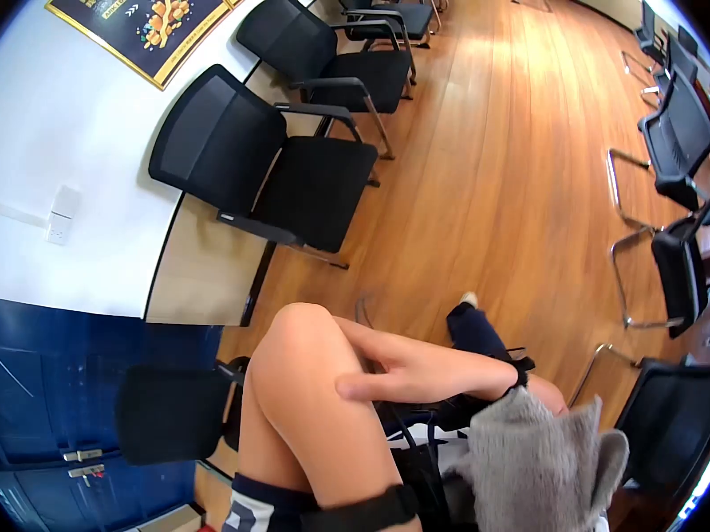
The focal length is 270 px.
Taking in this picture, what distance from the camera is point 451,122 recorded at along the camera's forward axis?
1.406 metres

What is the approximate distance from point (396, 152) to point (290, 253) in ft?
2.795

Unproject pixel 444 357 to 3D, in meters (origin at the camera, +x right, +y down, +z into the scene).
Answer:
(0.067, 0.068, 0.189)

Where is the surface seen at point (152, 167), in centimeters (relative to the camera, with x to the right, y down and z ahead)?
(-65.1, -32.5, 66.3)

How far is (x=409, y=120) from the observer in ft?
4.879

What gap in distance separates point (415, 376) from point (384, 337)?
0.042 meters

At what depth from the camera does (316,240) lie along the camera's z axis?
105.5 cm

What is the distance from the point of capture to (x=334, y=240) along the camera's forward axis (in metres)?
1.050

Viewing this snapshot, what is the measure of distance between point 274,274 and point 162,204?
2.601ft

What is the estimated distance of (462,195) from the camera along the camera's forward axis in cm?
133.3

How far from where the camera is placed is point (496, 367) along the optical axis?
0.203 m

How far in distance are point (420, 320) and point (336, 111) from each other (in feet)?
3.321

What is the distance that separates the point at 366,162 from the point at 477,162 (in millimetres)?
720

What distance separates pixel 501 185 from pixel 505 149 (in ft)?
0.820

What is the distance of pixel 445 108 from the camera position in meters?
1.414

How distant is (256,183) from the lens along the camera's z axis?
113.6 cm

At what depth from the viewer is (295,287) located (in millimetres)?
1474

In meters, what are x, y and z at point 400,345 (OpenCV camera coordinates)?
(0.035, 0.060, 0.199)
